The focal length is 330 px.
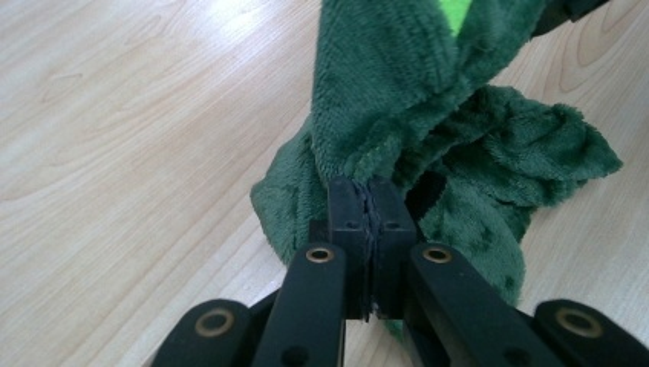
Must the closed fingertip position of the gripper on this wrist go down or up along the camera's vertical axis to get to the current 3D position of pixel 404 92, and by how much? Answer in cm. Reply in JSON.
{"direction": "up", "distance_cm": 3.4}

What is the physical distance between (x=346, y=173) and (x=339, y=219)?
28 millimetres

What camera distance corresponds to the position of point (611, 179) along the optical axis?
18.9 cm

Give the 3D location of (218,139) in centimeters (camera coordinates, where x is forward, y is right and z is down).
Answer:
(21.1, -6.8, -2.8)

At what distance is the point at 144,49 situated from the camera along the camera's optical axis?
24.7 centimetres

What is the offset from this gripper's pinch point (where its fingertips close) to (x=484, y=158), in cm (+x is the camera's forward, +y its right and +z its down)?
(5.9, 7.4, -2.1)

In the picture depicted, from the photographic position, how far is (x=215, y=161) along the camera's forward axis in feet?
0.673

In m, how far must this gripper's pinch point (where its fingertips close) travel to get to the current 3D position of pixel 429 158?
0.072

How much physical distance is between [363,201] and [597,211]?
0.540ft

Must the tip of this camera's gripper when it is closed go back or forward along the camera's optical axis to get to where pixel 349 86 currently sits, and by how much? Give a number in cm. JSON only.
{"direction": "back", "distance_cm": 1.7}

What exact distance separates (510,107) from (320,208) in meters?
0.129

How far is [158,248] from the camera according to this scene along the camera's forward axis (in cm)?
18.4

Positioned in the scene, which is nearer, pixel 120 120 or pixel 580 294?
pixel 580 294

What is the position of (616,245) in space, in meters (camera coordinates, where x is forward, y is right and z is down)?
(0.173, 0.153, 0.032)

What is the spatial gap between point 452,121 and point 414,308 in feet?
0.424

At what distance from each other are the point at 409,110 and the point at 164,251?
0.503 ft

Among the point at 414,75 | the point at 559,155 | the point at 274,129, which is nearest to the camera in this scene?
the point at 414,75

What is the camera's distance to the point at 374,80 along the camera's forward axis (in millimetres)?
95

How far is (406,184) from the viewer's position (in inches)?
6.33

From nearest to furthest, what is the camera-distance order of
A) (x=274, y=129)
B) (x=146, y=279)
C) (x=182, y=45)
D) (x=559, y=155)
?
(x=559, y=155), (x=146, y=279), (x=274, y=129), (x=182, y=45)

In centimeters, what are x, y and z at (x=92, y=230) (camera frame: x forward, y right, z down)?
(18.9, -13.3, 2.7)

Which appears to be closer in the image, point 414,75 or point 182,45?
point 414,75

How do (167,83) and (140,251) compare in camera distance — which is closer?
(140,251)

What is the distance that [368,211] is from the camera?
3.58 inches

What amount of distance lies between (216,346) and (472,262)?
5.05 inches

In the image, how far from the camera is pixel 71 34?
0.842ft

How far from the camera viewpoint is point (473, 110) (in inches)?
7.01
